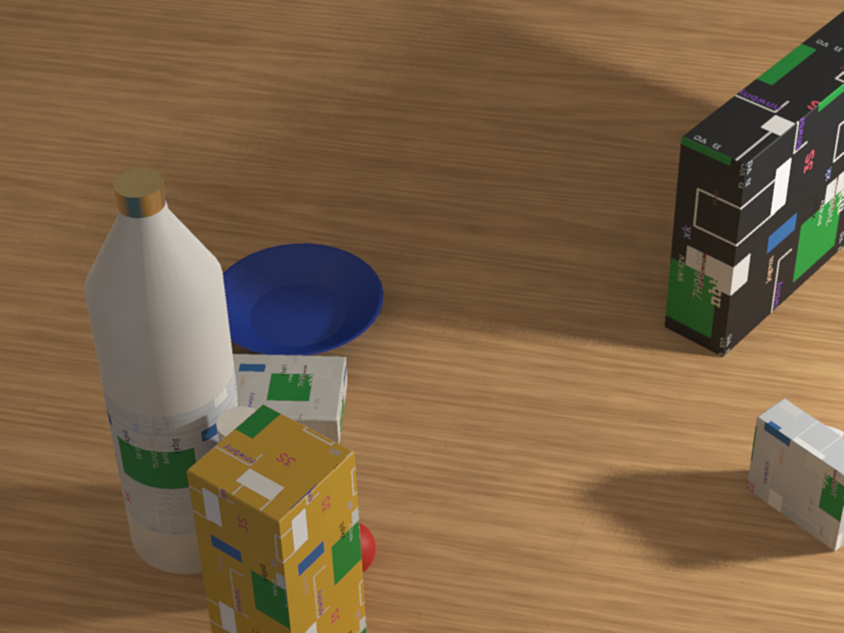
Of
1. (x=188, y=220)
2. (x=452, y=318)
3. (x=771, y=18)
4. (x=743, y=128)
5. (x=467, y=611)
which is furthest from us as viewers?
(x=771, y=18)

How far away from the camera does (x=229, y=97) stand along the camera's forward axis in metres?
1.72

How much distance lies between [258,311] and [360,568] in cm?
40.1

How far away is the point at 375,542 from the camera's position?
128.8 centimetres

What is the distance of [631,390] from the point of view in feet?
4.59

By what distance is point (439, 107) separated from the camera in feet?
5.57

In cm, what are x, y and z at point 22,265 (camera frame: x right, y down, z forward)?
(-34.0, -4.3, 153.2)

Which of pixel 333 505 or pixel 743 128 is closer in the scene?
pixel 333 505

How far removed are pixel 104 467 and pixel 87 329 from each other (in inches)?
6.33

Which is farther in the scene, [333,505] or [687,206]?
[687,206]

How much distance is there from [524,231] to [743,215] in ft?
0.86

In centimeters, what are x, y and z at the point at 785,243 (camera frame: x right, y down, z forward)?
(28.7, -5.8, 142.3)

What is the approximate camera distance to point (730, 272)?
4.496 ft

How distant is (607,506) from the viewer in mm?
1308

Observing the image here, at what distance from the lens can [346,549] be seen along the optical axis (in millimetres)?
1093

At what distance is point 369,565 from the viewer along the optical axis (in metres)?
1.25

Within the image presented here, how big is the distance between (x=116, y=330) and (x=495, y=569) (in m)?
0.33

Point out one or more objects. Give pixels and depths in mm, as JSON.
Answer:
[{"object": "plate", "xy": [300, 299], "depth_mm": 1485}]
